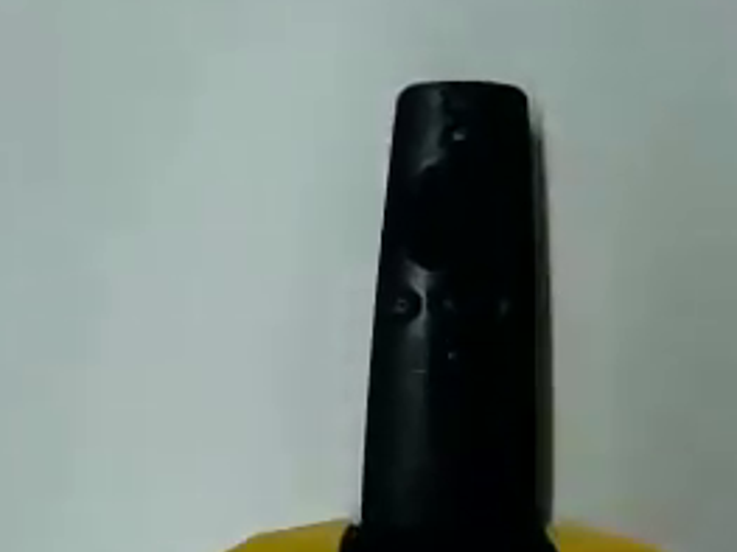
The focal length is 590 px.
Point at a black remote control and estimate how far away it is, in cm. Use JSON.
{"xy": [446, 542], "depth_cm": 10.7}
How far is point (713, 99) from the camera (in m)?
0.18
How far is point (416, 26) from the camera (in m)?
0.19
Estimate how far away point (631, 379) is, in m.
0.14
